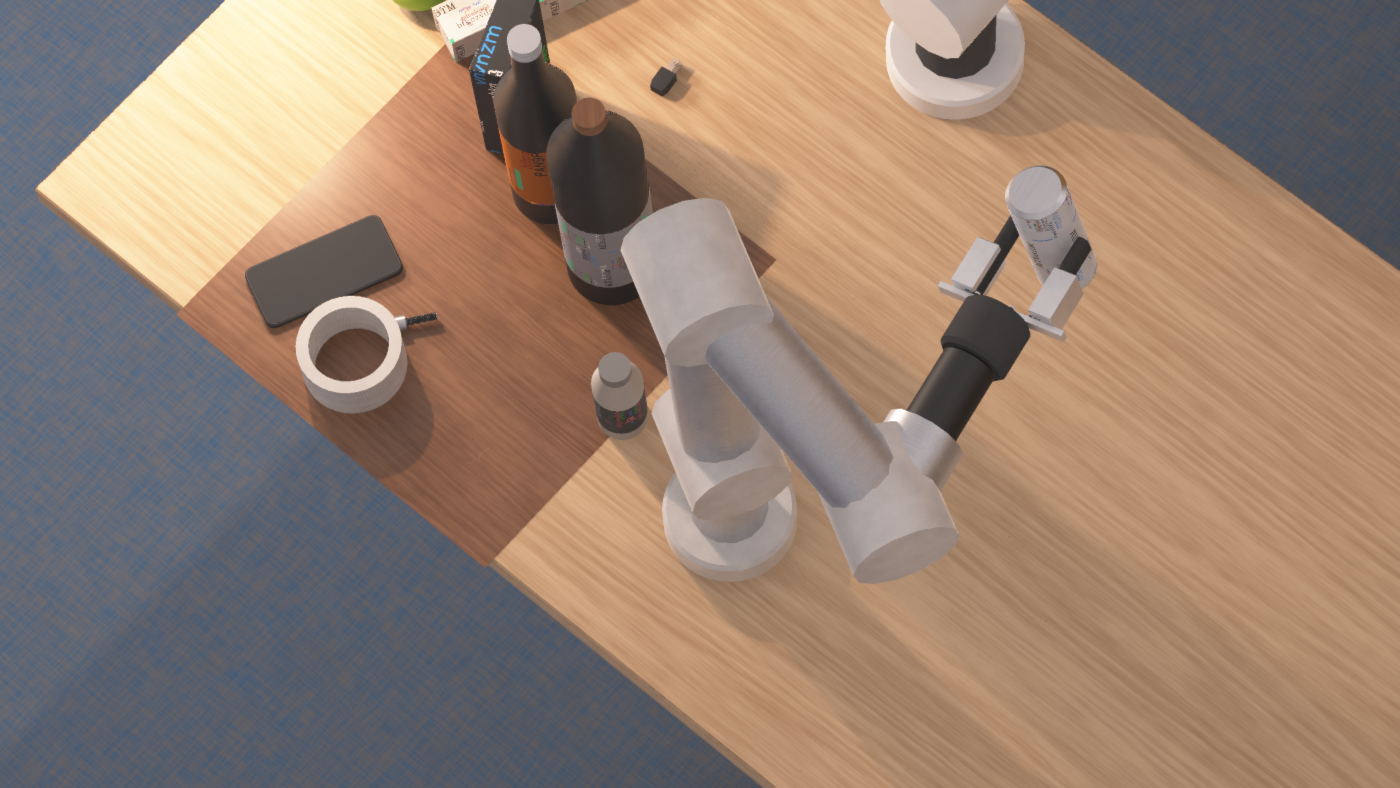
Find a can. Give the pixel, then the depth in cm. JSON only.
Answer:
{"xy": [1047, 221], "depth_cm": 349.5}

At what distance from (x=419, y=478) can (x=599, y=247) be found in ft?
0.910

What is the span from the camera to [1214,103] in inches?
191.35

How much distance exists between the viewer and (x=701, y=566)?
3820mm

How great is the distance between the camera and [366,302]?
12.868ft

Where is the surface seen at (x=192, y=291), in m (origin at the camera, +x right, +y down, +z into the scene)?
(-0.483, -0.098, 3.990)

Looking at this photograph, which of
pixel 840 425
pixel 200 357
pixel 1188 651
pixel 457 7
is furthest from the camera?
pixel 200 357

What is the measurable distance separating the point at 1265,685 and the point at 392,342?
0.864 m

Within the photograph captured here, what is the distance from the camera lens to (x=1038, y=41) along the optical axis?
405.1cm

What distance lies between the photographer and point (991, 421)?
3895 millimetres

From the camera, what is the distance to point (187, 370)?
4.790 m

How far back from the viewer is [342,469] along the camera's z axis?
186.28 inches

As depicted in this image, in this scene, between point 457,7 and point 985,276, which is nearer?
point 985,276

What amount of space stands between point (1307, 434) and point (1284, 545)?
0.113 m

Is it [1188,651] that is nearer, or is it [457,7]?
[1188,651]

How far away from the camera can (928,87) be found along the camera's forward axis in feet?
13.116

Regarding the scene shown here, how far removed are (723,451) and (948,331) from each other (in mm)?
243

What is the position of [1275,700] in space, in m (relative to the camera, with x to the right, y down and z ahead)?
(0.518, 0.276, 3.772)
